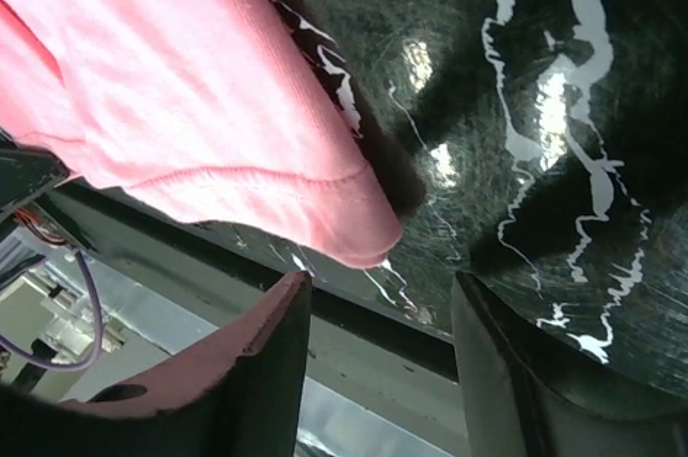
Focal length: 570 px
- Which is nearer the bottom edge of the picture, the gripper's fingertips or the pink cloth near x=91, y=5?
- The gripper's fingertips are nearer the bottom of the picture than the pink cloth near x=91, y=5.
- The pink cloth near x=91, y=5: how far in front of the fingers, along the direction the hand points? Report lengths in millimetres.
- 40 millimeters more.
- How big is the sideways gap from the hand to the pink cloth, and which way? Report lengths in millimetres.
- I'd say 67 millimeters left.
